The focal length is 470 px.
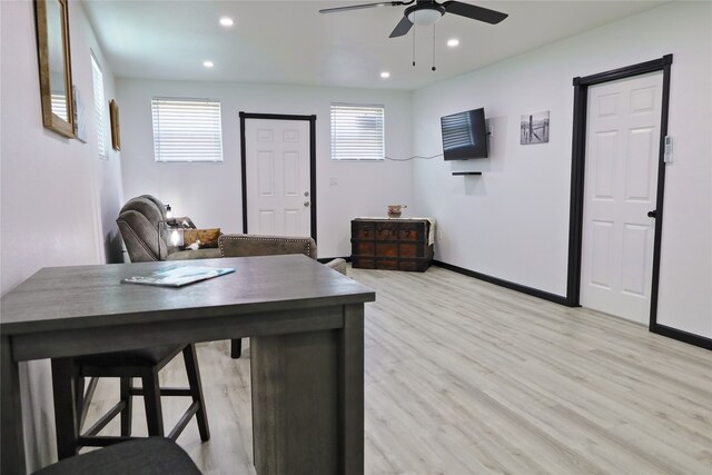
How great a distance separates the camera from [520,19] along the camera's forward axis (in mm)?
3861

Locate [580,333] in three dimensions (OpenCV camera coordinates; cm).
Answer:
(176, 75, 369)

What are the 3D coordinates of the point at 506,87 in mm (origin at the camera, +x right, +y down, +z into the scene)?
(1670, -1664, 5195)

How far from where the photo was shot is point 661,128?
11.8 feet

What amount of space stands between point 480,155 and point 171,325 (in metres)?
4.91

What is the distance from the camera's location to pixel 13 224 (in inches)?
58.7

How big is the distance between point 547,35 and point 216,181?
4.32 meters

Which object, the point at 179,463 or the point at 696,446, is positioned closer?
the point at 179,463

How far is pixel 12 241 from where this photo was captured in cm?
147

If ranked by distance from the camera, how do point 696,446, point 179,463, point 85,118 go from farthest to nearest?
point 85,118 → point 696,446 → point 179,463

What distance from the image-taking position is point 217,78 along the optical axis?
5984 mm

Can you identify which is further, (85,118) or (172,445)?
(85,118)

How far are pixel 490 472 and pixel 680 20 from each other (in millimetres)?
3499

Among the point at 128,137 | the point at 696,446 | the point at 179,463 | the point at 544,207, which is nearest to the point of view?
the point at 179,463

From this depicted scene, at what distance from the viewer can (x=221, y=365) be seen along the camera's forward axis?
10.2ft

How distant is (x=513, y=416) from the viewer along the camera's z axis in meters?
2.38

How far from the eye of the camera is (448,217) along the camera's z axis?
21.0 ft

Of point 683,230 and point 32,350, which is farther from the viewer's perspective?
point 683,230

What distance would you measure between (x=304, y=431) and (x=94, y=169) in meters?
2.83

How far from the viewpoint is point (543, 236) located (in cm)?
480

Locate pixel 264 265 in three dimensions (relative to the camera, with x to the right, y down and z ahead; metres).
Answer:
(-0.34, 0.10, 1.73)

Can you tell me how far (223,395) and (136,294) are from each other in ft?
5.16

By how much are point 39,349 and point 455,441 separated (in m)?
1.76
